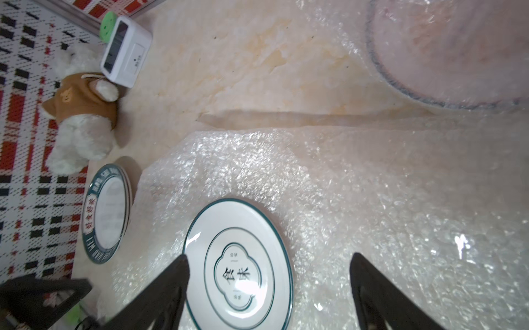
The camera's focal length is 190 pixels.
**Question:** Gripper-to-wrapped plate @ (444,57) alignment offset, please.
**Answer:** Jog 17.1 cm to the right and 9.4 cm up.

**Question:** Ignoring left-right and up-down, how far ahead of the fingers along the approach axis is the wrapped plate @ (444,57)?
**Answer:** About 14.0 cm.

